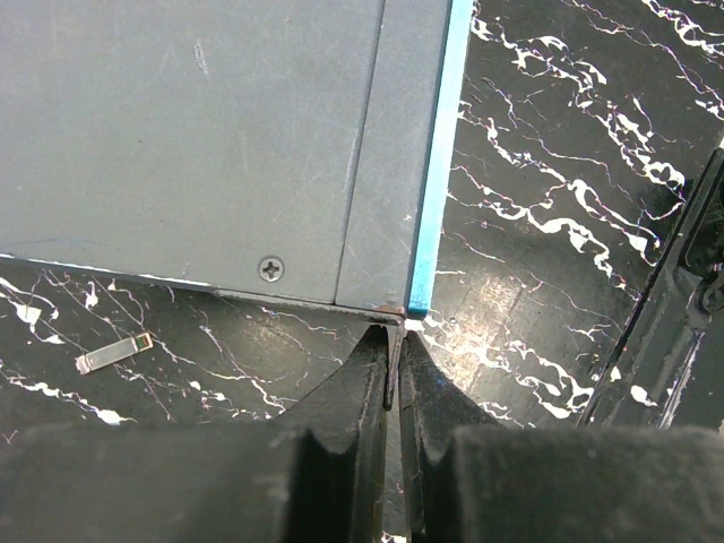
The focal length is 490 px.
the spot at (188, 301) farther than the spot at (76, 141) by (metres): 0.31
sensor-to-spot at (215, 42) distance (metres): 0.11
distance from camera to the spot at (158, 341) (metres): 0.41
